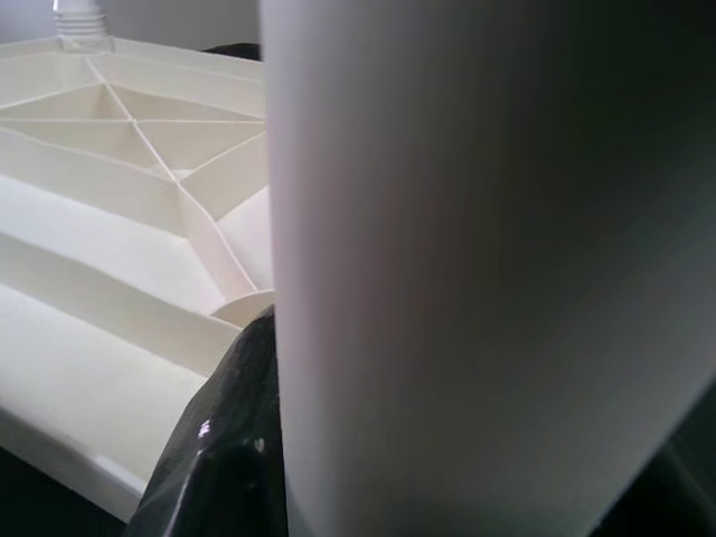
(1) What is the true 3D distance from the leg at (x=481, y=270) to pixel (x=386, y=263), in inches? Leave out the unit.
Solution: 0.4
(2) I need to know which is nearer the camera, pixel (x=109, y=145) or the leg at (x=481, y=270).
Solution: leg at (x=481, y=270)
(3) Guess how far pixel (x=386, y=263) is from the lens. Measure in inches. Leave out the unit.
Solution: 1.9
